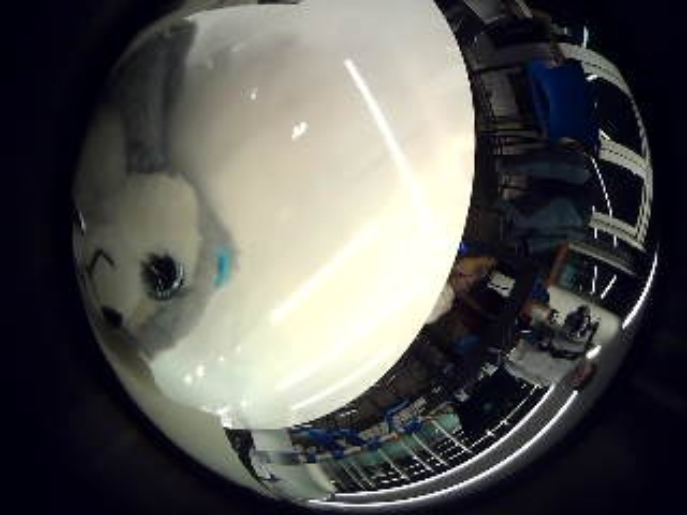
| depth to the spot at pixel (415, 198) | 11.0 cm. |
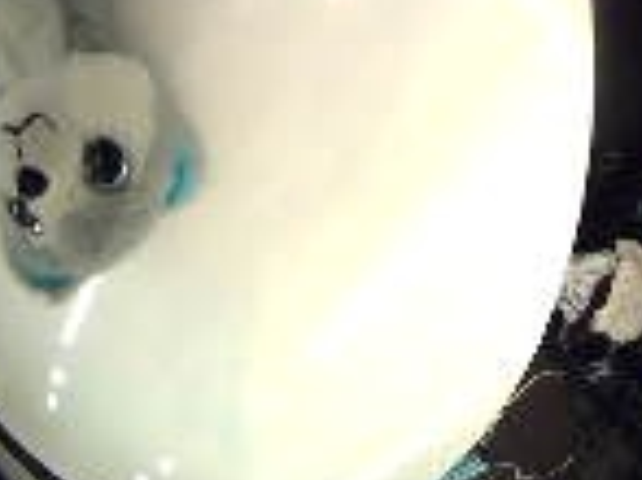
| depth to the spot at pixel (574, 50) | 10.6 cm. |
